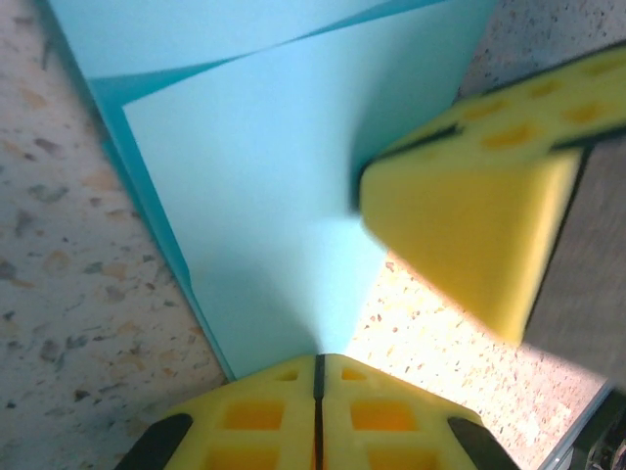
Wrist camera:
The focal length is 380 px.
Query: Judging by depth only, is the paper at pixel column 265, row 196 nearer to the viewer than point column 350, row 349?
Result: Yes.
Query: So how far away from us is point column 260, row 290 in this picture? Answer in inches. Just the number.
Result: 3.0
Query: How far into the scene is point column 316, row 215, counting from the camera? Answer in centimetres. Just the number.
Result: 8.0
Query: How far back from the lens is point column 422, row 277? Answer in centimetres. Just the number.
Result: 7.6
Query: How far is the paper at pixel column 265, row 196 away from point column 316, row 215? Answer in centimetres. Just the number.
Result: 1.3
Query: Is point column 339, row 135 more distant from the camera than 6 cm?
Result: Yes.
